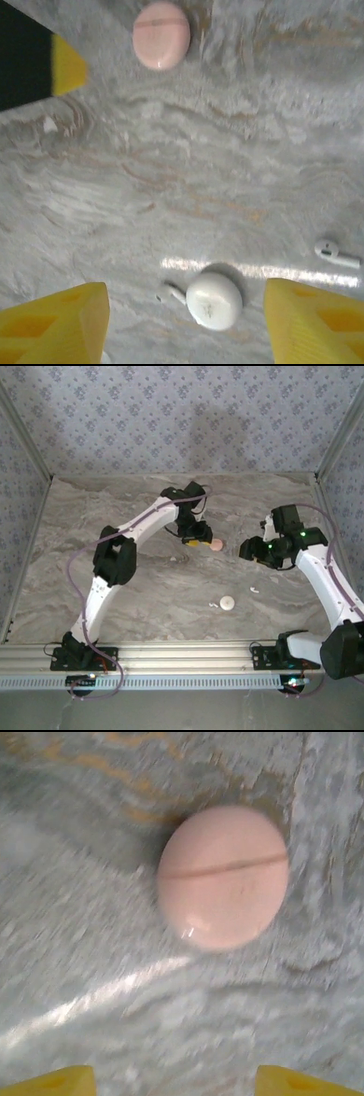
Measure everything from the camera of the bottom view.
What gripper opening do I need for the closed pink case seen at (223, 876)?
about 4.7 cm
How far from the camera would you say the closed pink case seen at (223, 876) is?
about 11.7 cm
